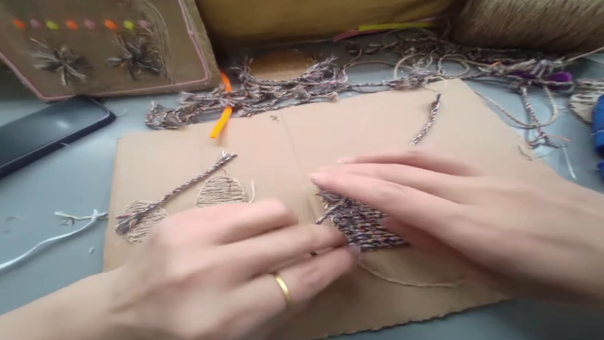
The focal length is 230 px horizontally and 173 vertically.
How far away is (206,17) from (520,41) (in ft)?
1.029

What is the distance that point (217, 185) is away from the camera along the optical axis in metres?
0.177

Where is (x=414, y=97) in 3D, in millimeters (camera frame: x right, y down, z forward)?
(105, -90, 216)

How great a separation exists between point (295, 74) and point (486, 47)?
204mm

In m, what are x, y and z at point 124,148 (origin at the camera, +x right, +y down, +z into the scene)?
(-0.159, -0.025, 0.203)

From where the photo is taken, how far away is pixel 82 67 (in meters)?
0.229

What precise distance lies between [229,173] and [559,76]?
1.061ft

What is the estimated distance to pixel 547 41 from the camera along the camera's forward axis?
21.9 cm

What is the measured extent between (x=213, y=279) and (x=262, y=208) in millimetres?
37

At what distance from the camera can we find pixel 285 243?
9.4cm

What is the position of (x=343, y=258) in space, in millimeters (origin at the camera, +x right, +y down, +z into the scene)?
(20, 56, 112)

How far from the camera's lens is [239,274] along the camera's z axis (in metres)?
0.085

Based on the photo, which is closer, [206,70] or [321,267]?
[321,267]

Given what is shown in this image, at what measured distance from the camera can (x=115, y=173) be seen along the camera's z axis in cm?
19.4

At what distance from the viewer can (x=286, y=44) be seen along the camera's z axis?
0.301m

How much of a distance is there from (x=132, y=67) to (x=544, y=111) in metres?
0.401

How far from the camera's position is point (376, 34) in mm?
283

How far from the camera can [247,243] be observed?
9.2 centimetres

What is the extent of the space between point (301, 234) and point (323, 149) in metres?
0.111

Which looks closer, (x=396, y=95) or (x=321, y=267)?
(x=321, y=267)
